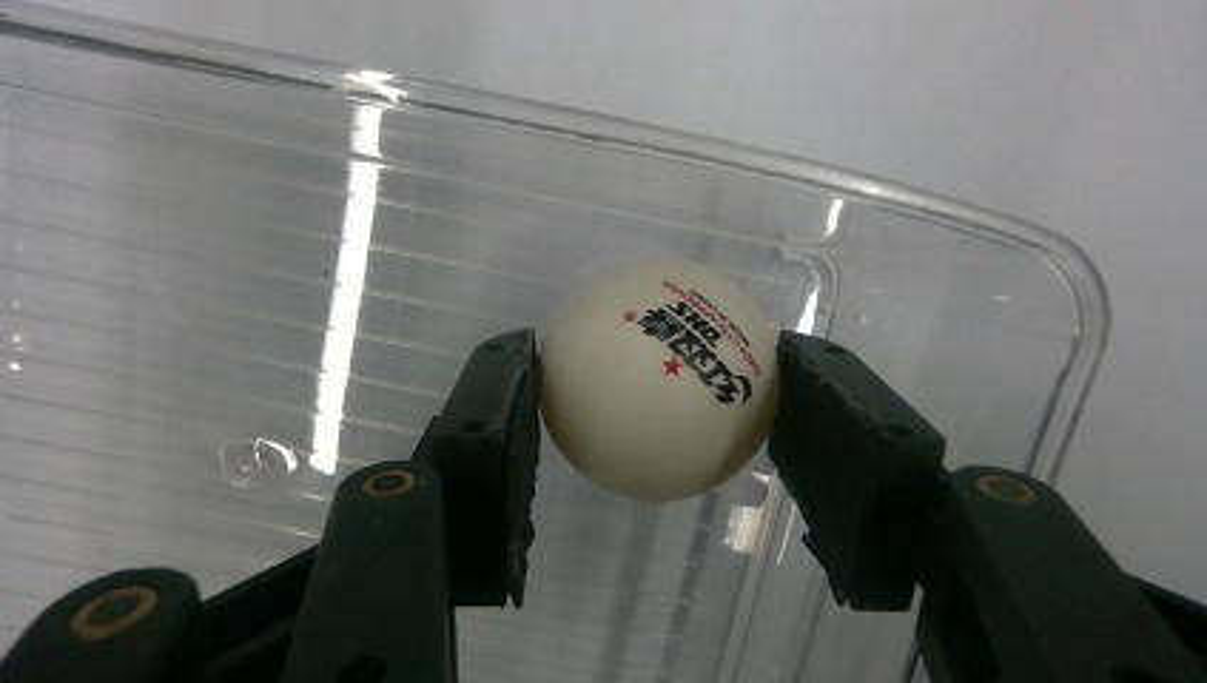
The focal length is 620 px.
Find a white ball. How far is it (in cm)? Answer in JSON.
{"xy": [659, 382], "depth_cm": 8.1}
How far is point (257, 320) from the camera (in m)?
0.155
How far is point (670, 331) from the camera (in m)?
0.084
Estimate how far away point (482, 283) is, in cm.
15.2
